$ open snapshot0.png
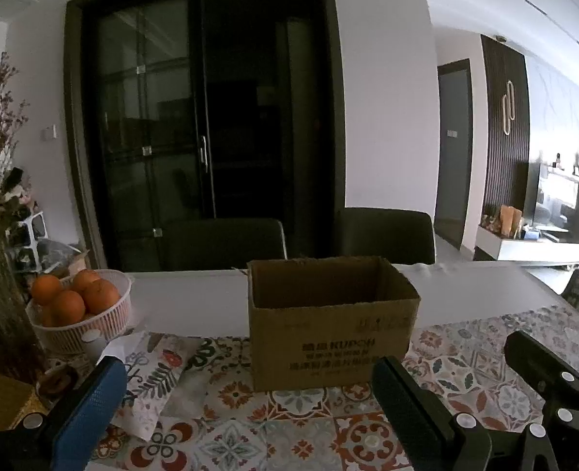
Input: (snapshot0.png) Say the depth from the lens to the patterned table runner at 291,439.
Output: 0.32 m.
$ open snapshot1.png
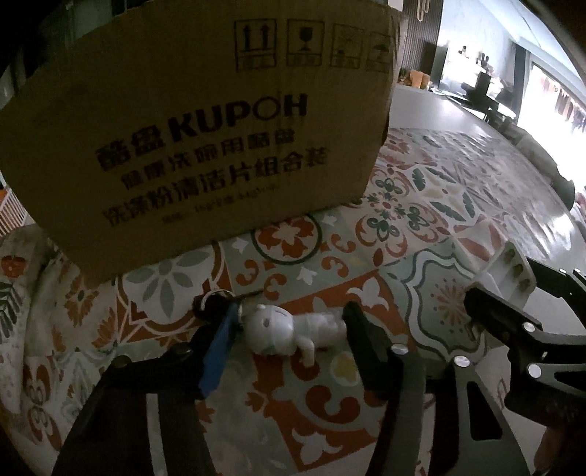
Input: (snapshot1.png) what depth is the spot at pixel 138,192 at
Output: 0.09 m.
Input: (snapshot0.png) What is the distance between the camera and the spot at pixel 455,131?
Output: 2.91 m.
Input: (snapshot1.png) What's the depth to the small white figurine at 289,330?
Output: 0.10 m.
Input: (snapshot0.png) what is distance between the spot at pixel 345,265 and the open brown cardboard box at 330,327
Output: 0.16 m.
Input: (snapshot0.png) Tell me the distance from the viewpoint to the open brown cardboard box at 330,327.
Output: 0.36 m.
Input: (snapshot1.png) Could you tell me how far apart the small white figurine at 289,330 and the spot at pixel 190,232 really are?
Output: 0.09 m.
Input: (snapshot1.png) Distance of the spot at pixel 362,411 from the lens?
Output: 0.09 m.
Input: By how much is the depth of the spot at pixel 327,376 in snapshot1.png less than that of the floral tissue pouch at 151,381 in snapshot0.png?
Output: 0.23 m.
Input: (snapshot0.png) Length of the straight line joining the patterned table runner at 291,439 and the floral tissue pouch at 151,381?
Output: 0.21 m.
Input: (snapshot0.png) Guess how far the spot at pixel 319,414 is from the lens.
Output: 0.36 m.
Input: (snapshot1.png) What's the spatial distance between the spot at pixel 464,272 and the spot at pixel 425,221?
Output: 0.06 m.
